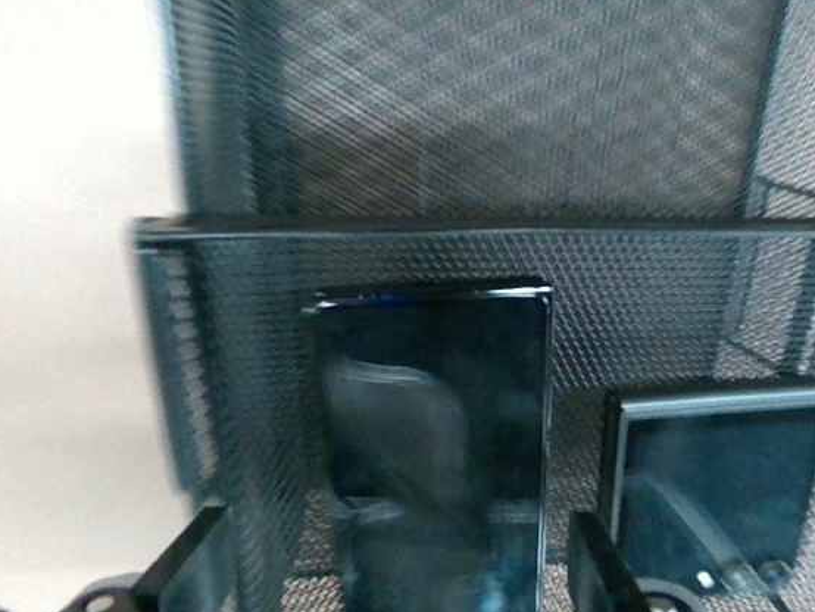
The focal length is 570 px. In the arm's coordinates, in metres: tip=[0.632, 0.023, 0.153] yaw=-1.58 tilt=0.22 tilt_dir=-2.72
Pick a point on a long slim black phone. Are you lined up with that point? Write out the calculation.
Long slim black phone: pixel (433, 461)
Spot straight below the gripper: (402, 465)
Gap right in the image ≈ 0.010 m
Gap up in the image ≈ 0.000 m
Image right, in the arm's axes = (cos(yaw), sin(yaw)) = (cos(-1.58), sin(-1.58)) = (-0.009, -1.000)
Image up, in the arm's axes = (-sin(yaw), cos(yaw)) = (1.000, -0.009)
Move = gap right × image right + gap up × image up = 0.010 × (-0.009, -1.000) + 0.000 × (1.000, -0.009) = (0.000, -0.010) m
Goal = tip + move = (0.632, 0.023) + (0.000, -0.010) = (0.632, 0.013) m
Length of the move = √(0.000² + (-0.010)²) = 0.010 m
Lined up (within 0.02 m)? 0.010 < 0.02, so yes
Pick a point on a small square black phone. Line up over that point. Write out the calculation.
Small square black phone: pixel (720, 484)
Spot straight below the gripper: (402, 465)
Gap right in the image ≈ 0.112 m
Gap up in the image ≈ -0.014 m
Image right, in the arm's axes = (cos(yaw), sin(yaw)) = (cos(-1.58), sin(-1.58)) = (-0.009, -1.000)
Image up, in the arm's axes = (-sin(yaw), cos(yaw)) = (1.000, -0.009)
Move = gap right × image right + gap up × image up = 0.112 × (-0.009, -1.000) + (-0.014) × (1.000, -0.009) = (-0.015, -0.112) m
Goal = tip + move = (0.632, 0.023) + (-0.015, -0.112) = (0.617, -0.089) m
Length of the move = √((-0.015)² + (-0.112)²) = 0.113 m
Lined up to begin with (within 0.02 m)? 0.113 ≥ 0.02, so no
